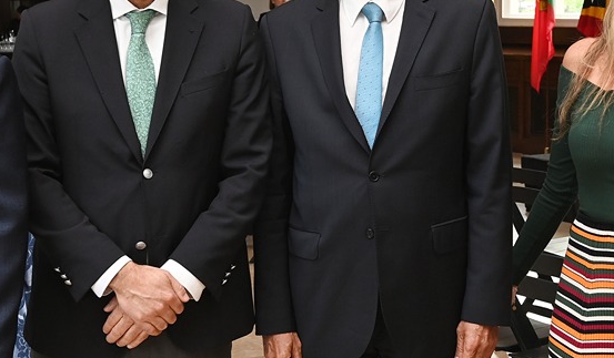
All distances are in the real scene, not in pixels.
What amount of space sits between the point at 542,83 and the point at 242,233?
30.8ft

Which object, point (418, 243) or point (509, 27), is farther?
point (509, 27)

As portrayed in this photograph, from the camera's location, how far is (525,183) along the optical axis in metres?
4.53

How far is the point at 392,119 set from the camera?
261cm

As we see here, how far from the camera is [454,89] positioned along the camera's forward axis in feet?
8.64

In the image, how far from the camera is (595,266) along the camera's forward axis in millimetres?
2564

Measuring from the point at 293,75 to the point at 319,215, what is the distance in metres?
0.32

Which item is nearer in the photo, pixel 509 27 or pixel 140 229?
pixel 140 229

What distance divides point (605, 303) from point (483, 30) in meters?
0.67

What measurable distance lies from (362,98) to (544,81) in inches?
361

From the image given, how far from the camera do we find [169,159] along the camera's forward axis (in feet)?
8.44

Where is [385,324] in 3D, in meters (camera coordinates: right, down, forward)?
(0.18, 0.32, 2.66)

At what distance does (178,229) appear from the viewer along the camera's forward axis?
2.60 metres

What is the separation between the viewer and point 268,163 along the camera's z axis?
2.59 meters

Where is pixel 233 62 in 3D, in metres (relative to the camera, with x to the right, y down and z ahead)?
(-0.16, -0.26, 2.63)

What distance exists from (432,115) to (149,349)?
81 centimetres

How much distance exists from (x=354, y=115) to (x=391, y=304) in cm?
43

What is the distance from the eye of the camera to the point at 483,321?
8.72ft

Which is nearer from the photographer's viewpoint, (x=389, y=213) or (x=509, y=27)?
(x=389, y=213)

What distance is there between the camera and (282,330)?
2.71 m

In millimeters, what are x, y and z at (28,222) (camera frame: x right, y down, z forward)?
(-564, 87, 2465)
